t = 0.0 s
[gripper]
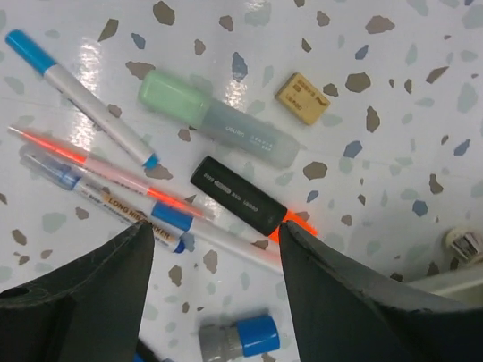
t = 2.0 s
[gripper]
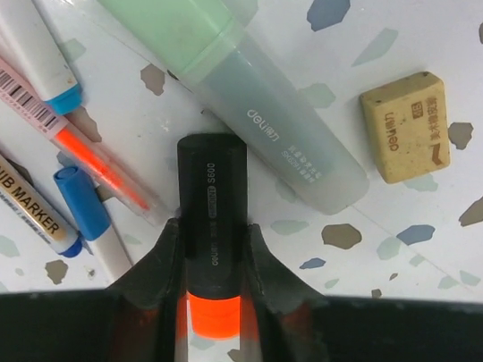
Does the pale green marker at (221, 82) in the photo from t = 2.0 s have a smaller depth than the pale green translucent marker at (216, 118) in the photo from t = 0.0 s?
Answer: Yes.
